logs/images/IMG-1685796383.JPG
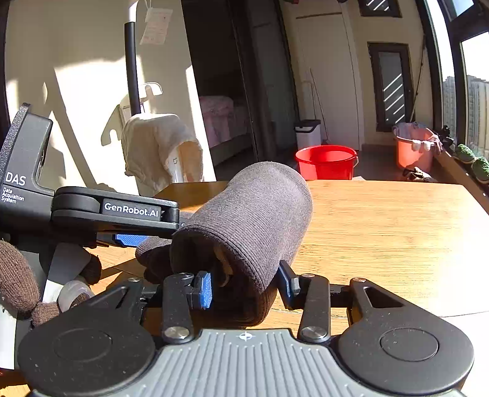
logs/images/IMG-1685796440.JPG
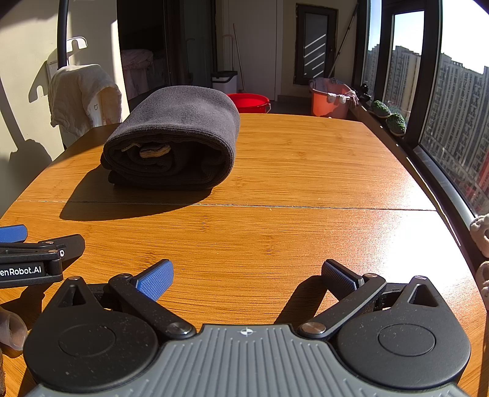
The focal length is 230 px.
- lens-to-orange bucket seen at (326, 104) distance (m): 1.74
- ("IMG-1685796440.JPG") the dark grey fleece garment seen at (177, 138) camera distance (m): 0.20
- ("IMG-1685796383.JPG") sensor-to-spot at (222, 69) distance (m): 1.71
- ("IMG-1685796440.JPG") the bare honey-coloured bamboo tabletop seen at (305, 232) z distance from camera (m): 0.19
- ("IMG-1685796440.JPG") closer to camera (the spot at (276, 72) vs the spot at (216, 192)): spot at (216, 192)
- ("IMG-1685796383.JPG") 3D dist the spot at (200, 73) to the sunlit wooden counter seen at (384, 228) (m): 1.93
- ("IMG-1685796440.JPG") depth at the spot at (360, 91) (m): 1.88
